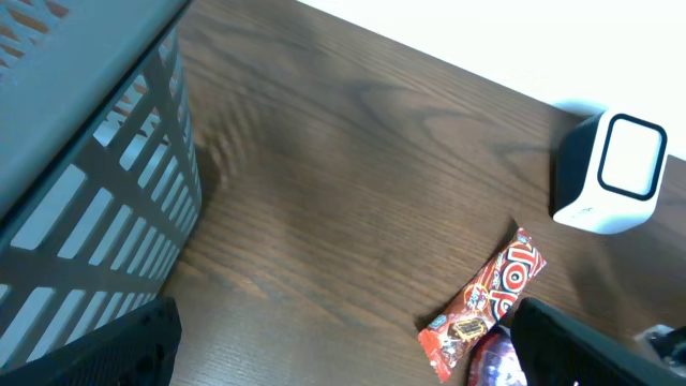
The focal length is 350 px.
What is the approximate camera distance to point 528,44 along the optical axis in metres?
0.401

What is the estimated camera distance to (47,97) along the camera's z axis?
0.088 m

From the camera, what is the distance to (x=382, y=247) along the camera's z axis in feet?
1.189

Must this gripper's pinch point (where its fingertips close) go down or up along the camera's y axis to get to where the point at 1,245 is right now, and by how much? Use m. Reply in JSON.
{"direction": "up", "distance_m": 0.022}

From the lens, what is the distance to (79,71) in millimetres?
93

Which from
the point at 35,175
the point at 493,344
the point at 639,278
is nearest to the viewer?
the point at 35,175

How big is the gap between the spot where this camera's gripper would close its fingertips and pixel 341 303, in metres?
0.252

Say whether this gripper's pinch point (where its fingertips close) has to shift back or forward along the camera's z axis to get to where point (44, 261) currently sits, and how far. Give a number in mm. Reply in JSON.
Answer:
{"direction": "forward", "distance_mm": 25}

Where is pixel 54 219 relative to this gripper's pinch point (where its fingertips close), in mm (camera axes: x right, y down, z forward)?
(-103, -25, 28)

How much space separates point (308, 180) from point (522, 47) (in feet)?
0.975

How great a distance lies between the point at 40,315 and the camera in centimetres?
12.9

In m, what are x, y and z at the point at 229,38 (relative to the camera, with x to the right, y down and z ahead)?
(-0.132, -0.179, 0.397)

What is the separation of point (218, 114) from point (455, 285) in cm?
30.9

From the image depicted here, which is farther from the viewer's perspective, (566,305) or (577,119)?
(577,119)

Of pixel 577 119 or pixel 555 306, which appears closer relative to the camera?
pixel 555 306

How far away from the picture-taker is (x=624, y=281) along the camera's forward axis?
0.418 m

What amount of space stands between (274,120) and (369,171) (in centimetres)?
11.7

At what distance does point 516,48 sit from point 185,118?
0.384 metres

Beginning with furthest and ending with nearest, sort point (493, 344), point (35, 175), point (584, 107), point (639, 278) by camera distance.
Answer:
point (584, 107)
point (639, 278)
point (493, 344)
point (35, 175)

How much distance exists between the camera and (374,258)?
0.357 m

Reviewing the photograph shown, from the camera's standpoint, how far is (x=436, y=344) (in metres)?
0.327

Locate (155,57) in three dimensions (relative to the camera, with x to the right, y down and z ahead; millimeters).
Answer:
(-76, -55, 138)

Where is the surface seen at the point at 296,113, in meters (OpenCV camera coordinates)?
(-0.054, -0.090, 0.387)

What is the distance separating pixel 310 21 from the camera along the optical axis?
0.429 m

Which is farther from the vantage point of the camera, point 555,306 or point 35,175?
point 555,306

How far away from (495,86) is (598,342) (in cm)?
45.7

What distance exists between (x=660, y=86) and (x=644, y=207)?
0.150 meters
